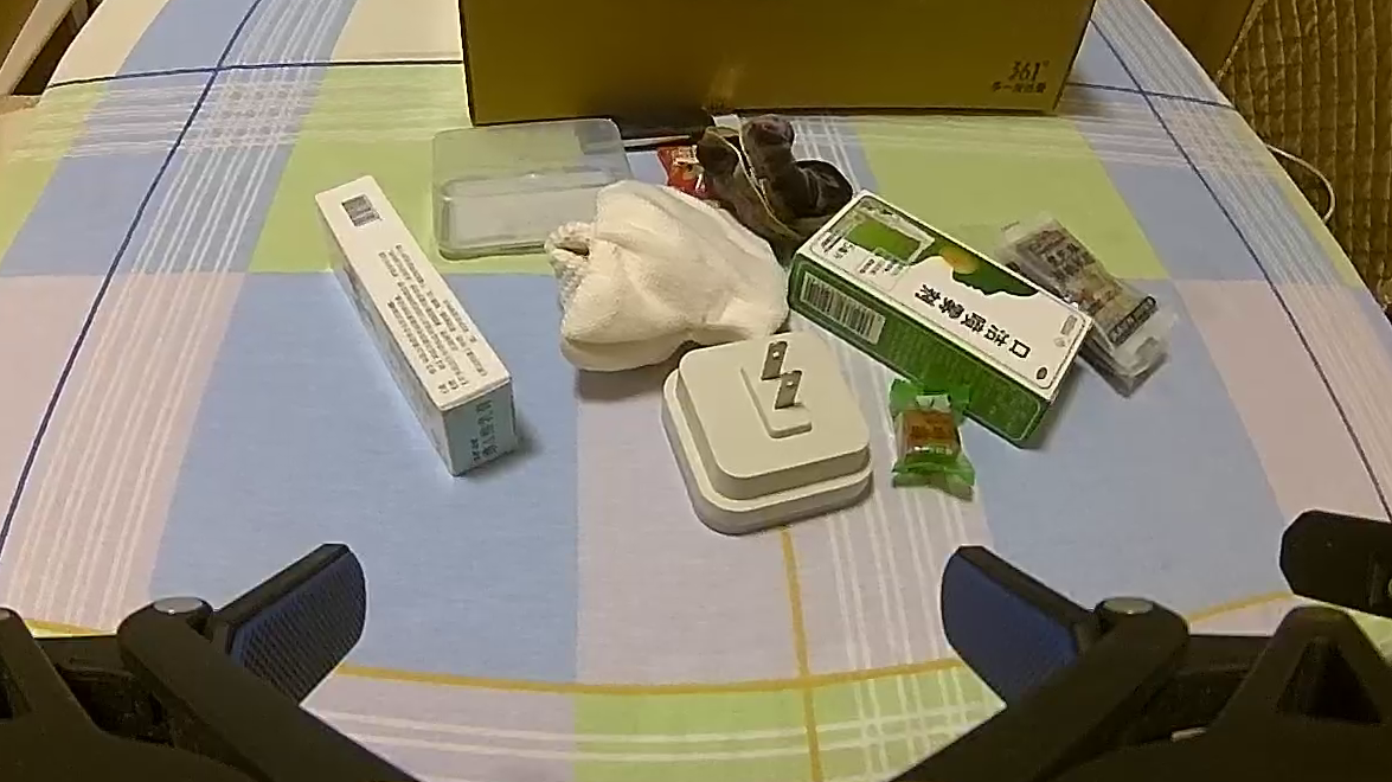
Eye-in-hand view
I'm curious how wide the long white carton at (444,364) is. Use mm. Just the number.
31

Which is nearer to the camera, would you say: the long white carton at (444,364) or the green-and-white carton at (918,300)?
long white carton

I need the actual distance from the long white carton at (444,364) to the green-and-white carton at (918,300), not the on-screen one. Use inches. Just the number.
7

